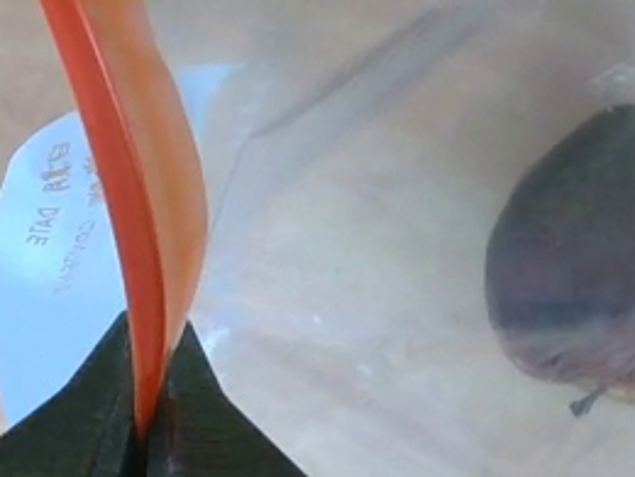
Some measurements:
The spot at pixel 377,209 sits 361 millimetres from the camera.
The photo places the spot at pixel 553,294 at a depth of 343 millimetres.
The spot at pixel 313,84 lies at a distance from the spot at pixel 238,218 of about 62 millimetres.
